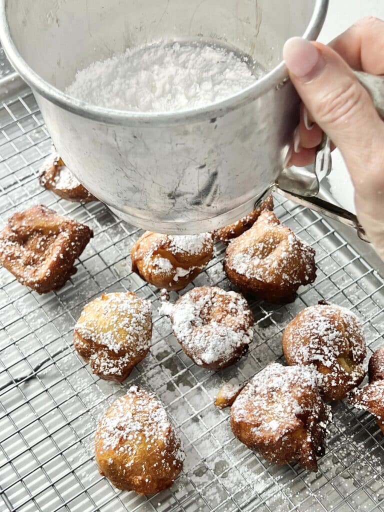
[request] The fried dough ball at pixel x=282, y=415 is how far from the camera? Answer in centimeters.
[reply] 47.9 cm
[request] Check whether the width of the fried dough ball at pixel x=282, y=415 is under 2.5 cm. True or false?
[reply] false
